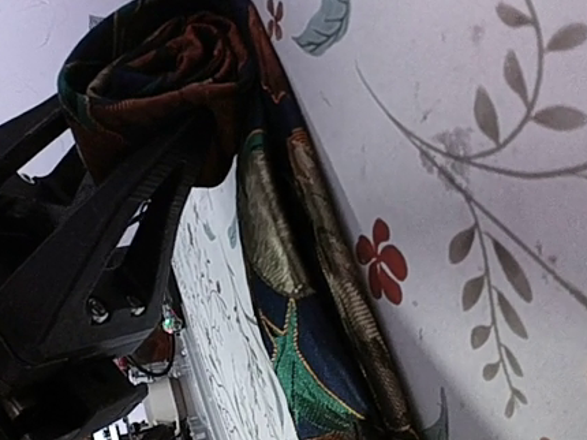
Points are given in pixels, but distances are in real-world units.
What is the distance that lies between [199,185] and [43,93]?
587mm

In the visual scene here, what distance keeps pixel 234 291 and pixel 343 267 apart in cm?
13.1

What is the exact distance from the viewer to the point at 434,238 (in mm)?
70

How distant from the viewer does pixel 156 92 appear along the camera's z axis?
4.58 inches

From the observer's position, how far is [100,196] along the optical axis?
108 millimetres

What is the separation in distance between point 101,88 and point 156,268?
59 millimetres

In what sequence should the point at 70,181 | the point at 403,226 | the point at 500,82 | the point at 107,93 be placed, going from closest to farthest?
1. the point at 500,82
2. the point at 403,226
3. the point at 107,93
4. the point at 70,181

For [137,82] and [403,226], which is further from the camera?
[137,82]

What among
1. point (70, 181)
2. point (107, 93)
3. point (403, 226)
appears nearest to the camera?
point (403, 226)

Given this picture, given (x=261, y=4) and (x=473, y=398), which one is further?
(x=261, y=4)

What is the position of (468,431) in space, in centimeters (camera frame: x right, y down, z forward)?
(2.9, 3.4, 6.7)

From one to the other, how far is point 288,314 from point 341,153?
0.129 ft

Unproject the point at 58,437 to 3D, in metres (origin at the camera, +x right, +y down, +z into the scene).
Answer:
(-0.061, 0.059, 0.103)

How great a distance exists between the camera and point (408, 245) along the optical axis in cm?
7.8

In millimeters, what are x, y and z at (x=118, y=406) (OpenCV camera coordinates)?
(-54, 59, 130)

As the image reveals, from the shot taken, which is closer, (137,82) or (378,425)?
(378,425)

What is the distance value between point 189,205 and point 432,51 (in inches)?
10.53

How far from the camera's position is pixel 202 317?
1.116 ft

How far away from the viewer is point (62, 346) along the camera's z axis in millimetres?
104

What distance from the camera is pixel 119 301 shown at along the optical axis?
0.132 m

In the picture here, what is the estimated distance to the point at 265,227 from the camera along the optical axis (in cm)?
11.3

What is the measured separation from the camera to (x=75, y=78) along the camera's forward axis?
114 mm

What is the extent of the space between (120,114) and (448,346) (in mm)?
89
